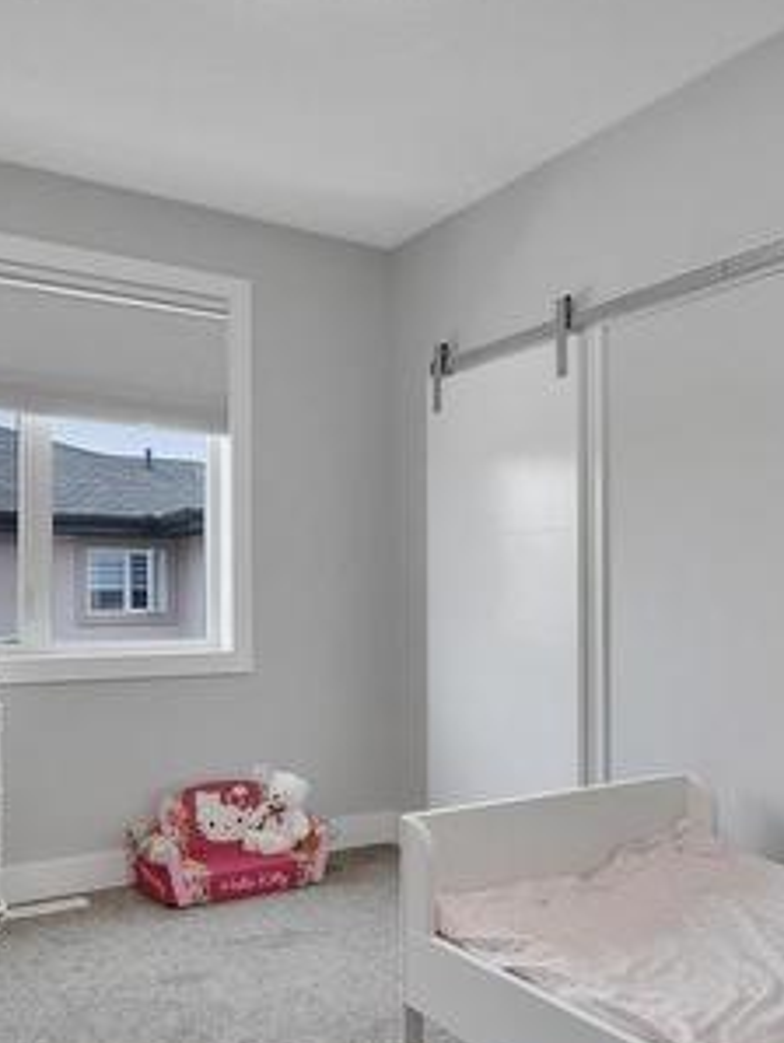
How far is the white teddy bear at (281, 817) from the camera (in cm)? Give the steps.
Edge pixels: (277, 770), (277, 855)
Physical span ≈ 31.4 cm
Span in the image = 855 − 770 = 85 px
Focal length ≈ 1060 px
Depth = focal length × physical span / span in the image = 1060 × 31.4 / 85 = 391.6 cm
